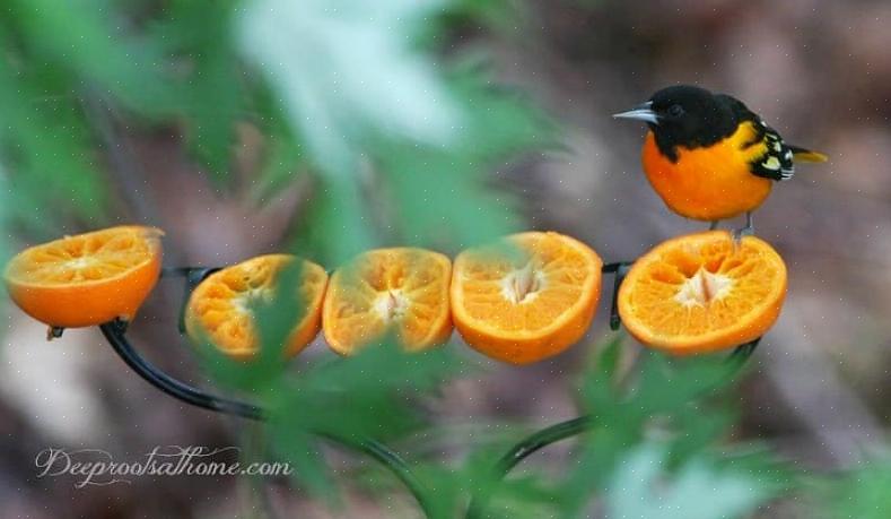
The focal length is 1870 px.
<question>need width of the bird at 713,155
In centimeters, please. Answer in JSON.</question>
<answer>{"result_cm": 5.3}</answer>
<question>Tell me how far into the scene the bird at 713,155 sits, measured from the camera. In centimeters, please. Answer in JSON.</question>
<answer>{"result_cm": 77.6}</answer>
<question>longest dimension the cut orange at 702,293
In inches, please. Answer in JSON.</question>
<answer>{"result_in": 2.5}</answer>
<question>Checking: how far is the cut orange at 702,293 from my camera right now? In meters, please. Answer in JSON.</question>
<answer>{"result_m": 0.715}</answer>
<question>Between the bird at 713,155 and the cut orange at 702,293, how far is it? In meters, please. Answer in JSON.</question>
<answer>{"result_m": 0.084}</answer>
